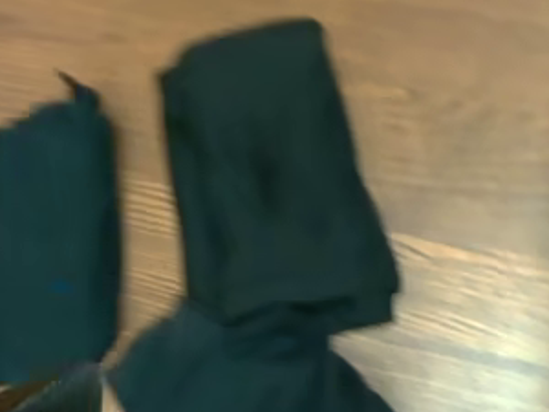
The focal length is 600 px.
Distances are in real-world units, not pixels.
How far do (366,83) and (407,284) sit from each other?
0.17 metres

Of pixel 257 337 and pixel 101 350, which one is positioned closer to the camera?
pixel 257 337

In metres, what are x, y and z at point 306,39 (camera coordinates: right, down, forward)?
(0.025, -0.127, 0.452)

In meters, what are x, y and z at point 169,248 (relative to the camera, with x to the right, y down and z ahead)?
(-0.075, 0.031, 0.462)

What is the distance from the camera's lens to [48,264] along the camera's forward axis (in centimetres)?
43.4

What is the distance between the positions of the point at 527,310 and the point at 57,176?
0.34 meters

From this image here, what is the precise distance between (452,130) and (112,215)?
0.870 feet

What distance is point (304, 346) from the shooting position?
0.39 m

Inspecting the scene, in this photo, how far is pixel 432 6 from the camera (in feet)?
1.65

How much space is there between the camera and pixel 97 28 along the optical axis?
557mm

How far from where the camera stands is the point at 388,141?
462mm

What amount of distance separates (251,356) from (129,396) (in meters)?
0.09

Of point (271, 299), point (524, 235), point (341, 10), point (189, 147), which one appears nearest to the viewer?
point (271, 299)

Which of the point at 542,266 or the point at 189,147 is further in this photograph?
the point at 189,147

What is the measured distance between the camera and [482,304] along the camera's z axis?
1.316 feet

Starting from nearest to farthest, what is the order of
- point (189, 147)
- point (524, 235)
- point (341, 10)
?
point (524, 235)
point (189, 147)
point (341, 10)

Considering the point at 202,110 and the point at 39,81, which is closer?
the point at 202,110

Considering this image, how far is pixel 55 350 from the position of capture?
1.362ft

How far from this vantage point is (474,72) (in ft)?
1.55

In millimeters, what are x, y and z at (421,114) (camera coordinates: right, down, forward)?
(119, -74, 466)

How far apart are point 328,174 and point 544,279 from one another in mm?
171

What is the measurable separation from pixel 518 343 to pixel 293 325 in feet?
0.50

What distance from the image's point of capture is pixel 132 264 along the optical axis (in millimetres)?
464
